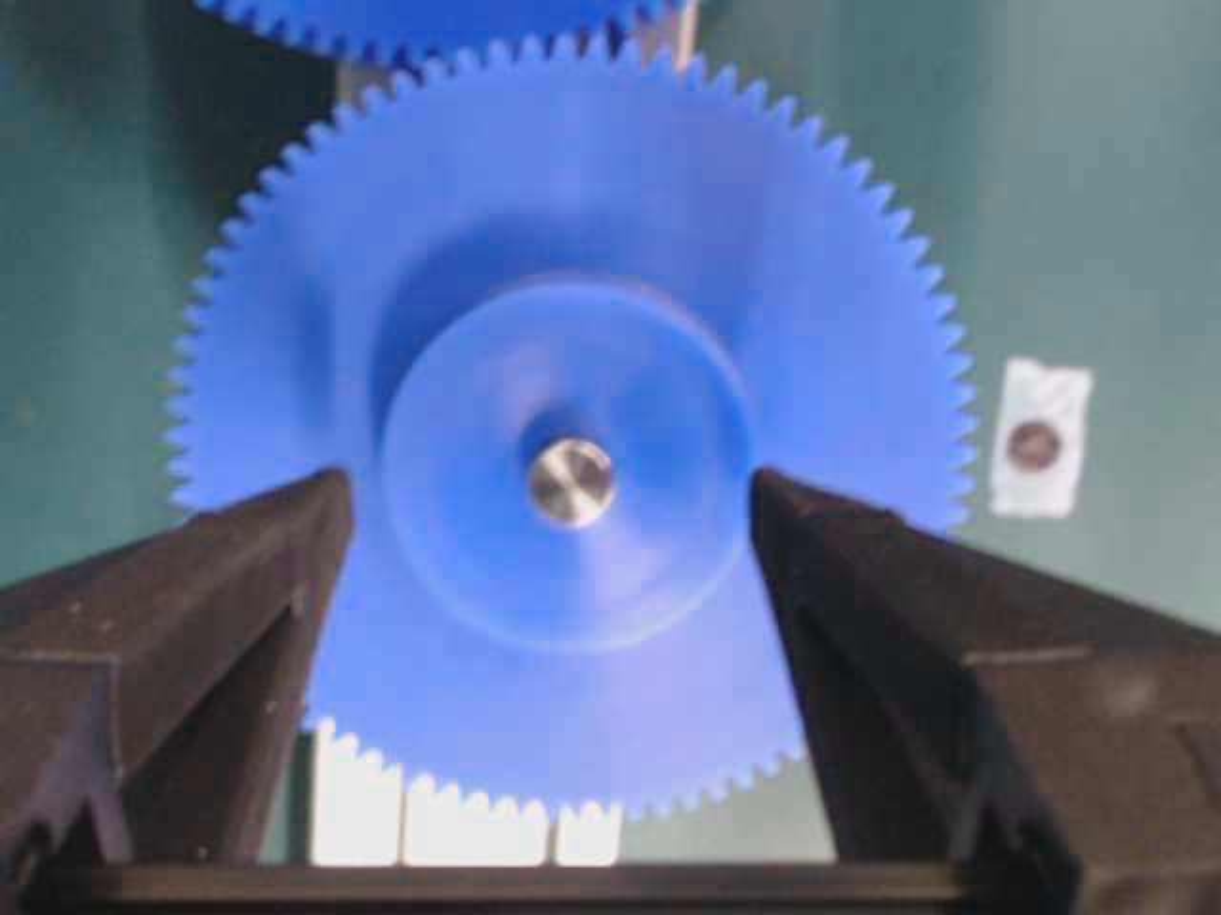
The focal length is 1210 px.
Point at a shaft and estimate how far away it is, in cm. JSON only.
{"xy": [569, 479], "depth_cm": 17.3}
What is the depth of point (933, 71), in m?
0.24
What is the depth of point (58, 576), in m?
0.11
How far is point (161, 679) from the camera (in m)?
0.10
